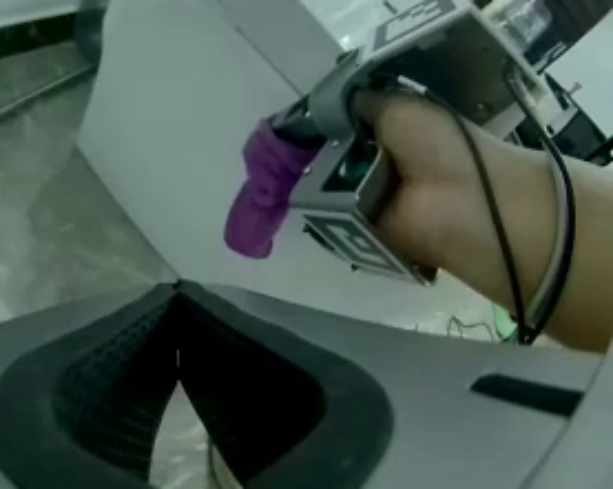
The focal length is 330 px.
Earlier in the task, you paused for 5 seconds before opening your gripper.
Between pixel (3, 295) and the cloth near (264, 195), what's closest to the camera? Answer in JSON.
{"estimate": "cloth near (264, 195)"}
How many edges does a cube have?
Twelve edges
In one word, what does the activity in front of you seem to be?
Handling
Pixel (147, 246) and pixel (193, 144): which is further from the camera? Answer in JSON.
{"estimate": "pixel (147, 246)"}
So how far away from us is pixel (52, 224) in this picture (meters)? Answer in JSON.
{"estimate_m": 0.455}
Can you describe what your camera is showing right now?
A person's hand and forearm are in a metal gripper device with printed square markers, near a crumpled purple item and a pale surface, with black textured gripper fingers in the foreground.
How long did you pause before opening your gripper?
I paused for 5 seconds.
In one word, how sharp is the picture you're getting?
Blurry
